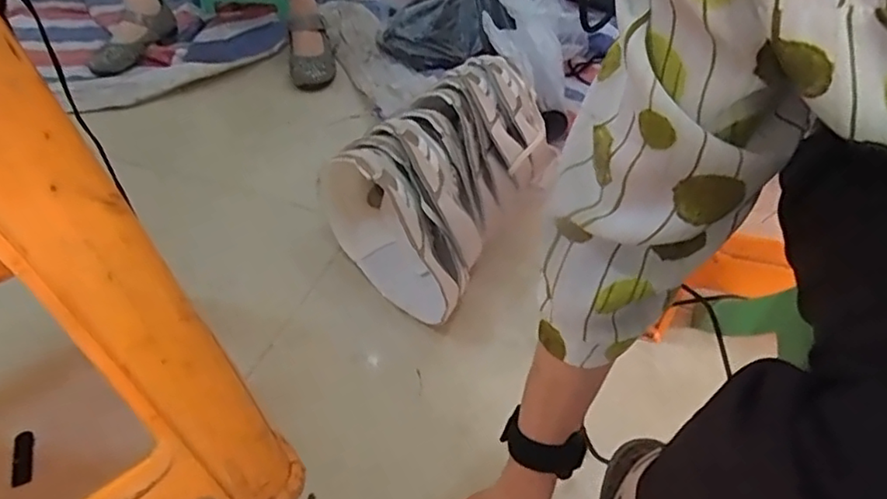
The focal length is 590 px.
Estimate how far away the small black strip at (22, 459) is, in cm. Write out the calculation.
Edges: (25, 431), (21, 486)
Real size ≈ 5.7 cm
Size in pixels = sqrt((25 - 21)^2 + (486 - 431)^2) = 55 px
Distance = focal length * real size / size in pixels = 590 * 5.7 / 55 = 61.1 cm
